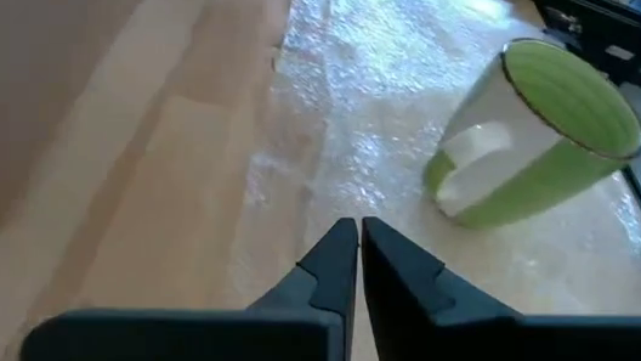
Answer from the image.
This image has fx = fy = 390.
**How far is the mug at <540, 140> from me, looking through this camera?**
185 millimeters.

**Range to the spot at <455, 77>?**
373 millimeters.

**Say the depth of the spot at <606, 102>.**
220 millimeters.

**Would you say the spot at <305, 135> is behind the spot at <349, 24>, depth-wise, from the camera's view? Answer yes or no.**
No.

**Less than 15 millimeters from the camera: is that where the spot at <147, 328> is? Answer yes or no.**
No.

